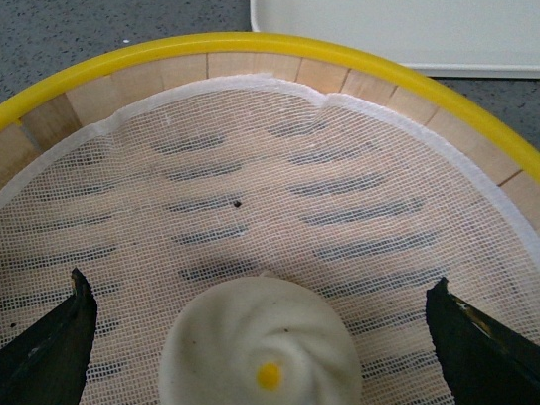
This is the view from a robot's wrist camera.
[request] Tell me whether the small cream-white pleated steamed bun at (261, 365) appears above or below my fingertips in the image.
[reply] below
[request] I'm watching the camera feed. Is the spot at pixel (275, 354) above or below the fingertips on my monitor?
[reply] below
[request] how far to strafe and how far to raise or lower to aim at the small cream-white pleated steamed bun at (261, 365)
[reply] 0.1 cm right and 0.9 cm down
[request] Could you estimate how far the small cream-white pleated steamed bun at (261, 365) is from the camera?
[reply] 9.6 cm
